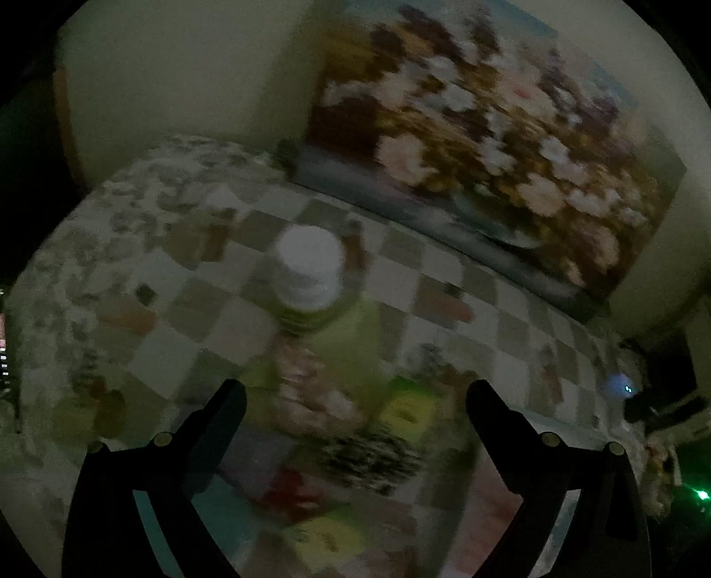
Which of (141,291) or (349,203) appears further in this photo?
(349,203)

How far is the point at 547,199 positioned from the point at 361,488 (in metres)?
0.440

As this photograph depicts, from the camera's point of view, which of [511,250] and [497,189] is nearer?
[497,189]

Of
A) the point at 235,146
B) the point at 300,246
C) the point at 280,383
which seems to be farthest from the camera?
the point at 235,146

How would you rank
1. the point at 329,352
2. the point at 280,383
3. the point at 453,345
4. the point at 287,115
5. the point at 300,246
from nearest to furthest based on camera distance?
the point at 300,246, the point at 280,383, the point at 329,352, the point at 453,345, the point at 287,115

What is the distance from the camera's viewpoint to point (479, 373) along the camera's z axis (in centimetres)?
29.9

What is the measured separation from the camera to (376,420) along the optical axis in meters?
0.230

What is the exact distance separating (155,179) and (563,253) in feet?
2.376

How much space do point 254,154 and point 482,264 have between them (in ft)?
1.523

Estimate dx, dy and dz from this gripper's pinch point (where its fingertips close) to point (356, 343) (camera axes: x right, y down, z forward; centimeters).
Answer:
(0.2, 0.6, 15.9)

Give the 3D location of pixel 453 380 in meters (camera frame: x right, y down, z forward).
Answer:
(0.114, 0.086, 0.289)

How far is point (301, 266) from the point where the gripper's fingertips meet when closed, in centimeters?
9.9

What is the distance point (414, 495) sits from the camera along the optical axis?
0.215 meters

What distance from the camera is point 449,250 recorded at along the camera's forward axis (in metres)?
0.404

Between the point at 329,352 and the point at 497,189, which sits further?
the point at 497,189

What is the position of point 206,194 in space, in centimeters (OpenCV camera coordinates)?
(-23.6, -17.6, 36.5)

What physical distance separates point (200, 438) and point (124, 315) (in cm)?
26.0

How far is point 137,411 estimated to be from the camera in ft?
0.623

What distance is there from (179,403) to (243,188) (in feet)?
1.024

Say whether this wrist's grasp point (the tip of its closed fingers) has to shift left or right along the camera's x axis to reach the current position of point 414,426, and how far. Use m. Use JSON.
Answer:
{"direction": "right", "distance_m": 0.056}

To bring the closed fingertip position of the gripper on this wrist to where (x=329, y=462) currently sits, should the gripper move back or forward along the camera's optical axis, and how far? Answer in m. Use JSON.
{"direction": "forward", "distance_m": 0.068}

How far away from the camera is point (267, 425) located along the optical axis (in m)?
0.225

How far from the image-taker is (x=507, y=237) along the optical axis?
0.368 metres

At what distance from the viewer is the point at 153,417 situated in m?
0.193

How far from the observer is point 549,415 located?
0.932 ft

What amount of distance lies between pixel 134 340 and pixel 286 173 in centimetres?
35.4

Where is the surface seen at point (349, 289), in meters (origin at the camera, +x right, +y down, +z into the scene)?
(-0.006, -0.019, 0.325)
